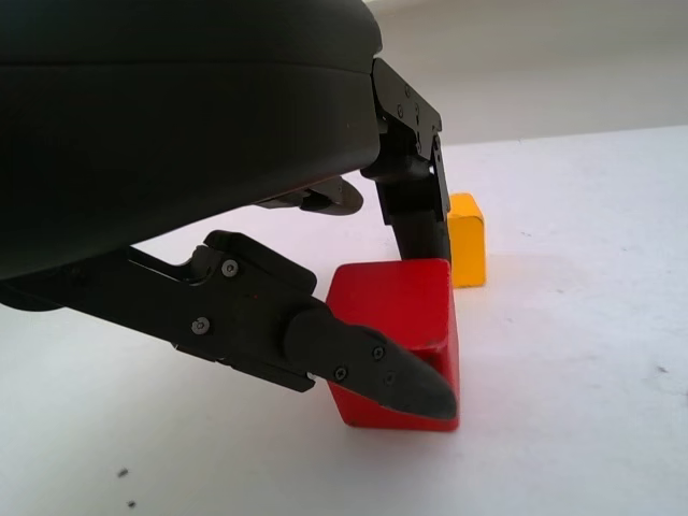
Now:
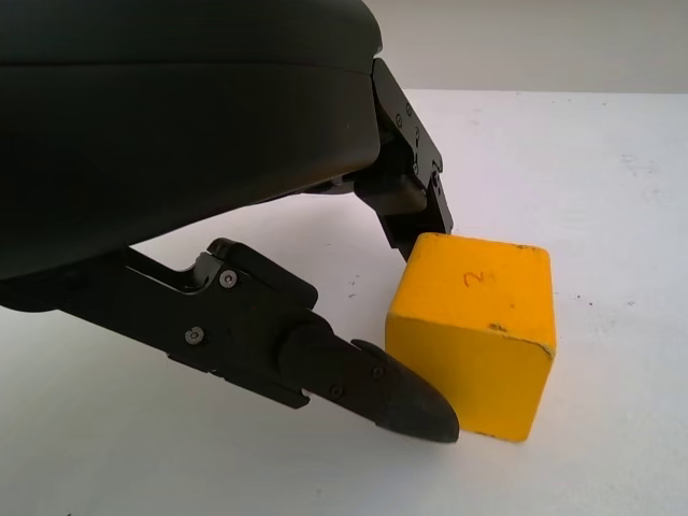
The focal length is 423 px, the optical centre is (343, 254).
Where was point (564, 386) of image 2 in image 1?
[530, 269]
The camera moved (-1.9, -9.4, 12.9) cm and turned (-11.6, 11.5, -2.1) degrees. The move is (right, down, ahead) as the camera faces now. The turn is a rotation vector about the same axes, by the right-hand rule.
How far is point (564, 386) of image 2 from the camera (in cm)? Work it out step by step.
In image 1: (530, 269)
Lens distortion: small
With the camera's turn undone = (530, 269) rotated by (11.6, -11.5, 2.1) degrees = (438, 189)
Parallax in y = 189 − 386 = -197 px
Pixels from centre = 189 − 254 = -65 px
Depth = (focal length × move down − pixels from centre × move ahead) / parallax = (423 × (-9.4) − (-65) × 12.9) / (-197) = (-3976.2 − (-838.5)) / (-197) = -3137.7 / (-197) = 15.9 cm
